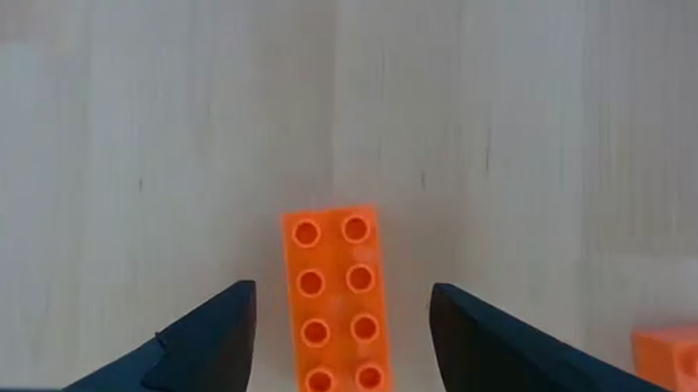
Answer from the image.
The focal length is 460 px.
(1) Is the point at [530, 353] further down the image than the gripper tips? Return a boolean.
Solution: true
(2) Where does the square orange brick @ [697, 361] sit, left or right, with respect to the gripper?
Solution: right
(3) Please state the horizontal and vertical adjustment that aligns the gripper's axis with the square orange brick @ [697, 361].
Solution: 12.1 cm right, 3.9 cm down
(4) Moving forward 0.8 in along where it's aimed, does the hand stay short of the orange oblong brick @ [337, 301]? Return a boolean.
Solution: true
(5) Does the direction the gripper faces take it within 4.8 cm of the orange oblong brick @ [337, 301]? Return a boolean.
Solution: true
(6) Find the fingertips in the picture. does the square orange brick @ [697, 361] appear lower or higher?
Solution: lower
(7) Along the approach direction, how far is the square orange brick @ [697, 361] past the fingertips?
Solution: 3.0 cm
